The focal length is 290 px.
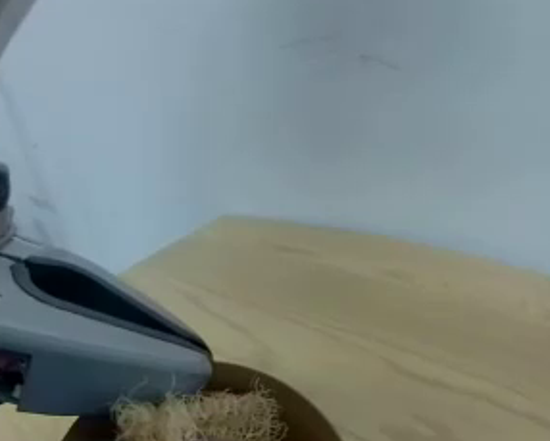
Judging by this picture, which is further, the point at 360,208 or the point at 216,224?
the point at 216,224

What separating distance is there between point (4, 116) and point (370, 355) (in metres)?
1.32

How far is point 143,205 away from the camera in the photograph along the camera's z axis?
608mm

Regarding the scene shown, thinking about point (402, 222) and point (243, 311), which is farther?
point (402, 222)

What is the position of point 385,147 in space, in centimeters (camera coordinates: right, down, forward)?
(12.8, -8.5, 35.9)

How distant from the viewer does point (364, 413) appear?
16.2cm

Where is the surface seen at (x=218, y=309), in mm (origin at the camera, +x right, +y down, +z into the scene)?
(-51, 83, 266)

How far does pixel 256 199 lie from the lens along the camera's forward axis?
46.8 centimetres

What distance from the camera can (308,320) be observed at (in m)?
0.25

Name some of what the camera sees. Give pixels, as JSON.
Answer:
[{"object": "bowl", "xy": [308, 416]}]

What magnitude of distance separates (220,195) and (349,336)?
33.8 centimetres

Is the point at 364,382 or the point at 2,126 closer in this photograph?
the point at 364,382

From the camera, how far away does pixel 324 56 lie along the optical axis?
0.35 meters

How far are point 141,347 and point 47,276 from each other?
60 millimetres

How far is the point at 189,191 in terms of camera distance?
20.84 inches

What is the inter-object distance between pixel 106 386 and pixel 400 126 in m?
0.37

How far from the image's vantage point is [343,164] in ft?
1.28

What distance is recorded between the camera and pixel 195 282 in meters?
0.31
